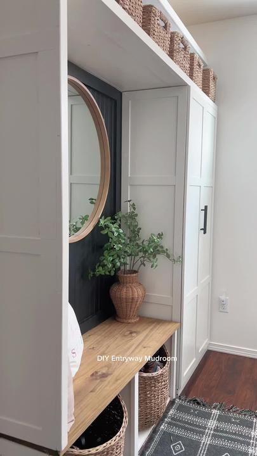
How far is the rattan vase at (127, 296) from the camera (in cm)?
218.2
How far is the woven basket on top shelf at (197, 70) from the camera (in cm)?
234.4
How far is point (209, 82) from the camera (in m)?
2.621
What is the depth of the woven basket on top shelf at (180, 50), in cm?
206.2
